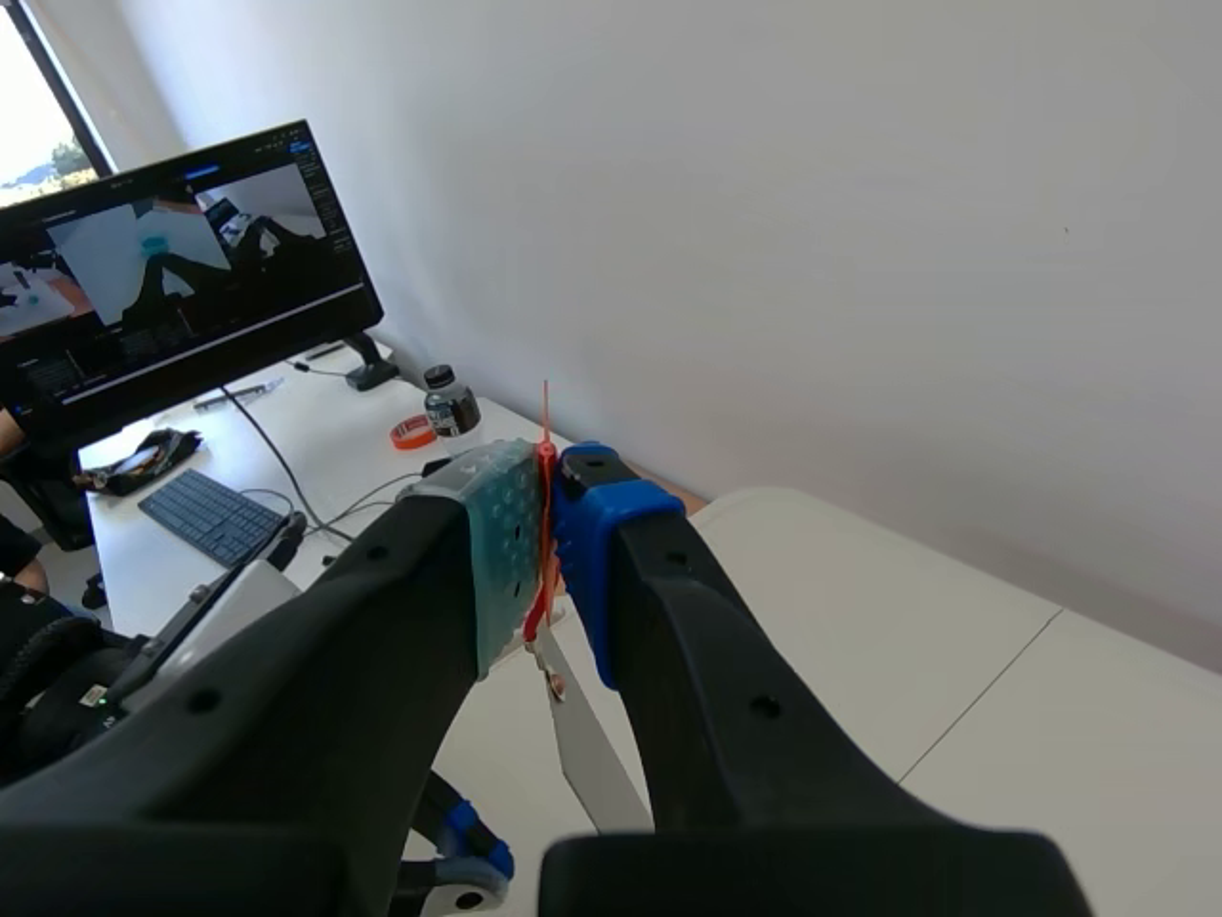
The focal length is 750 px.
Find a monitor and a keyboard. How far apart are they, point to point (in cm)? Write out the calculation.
Monitor: at (159, 281), depth ≈ 120.5 cm
Keyboard: at (222, 524), depth ≈ 121.1 cm
Gap across the image ≈ 40.9 cm
Depth gap = 121.1 - 120.5 = 0.6 cm
Straight-line distance = sqrt(gap across the image^2 + depth gap^2) = sqrt(40.9^2 + 0.6^2) = 40.9 cm
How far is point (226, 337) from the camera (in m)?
1.28
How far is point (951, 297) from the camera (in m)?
0.60
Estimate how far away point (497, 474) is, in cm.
11.3
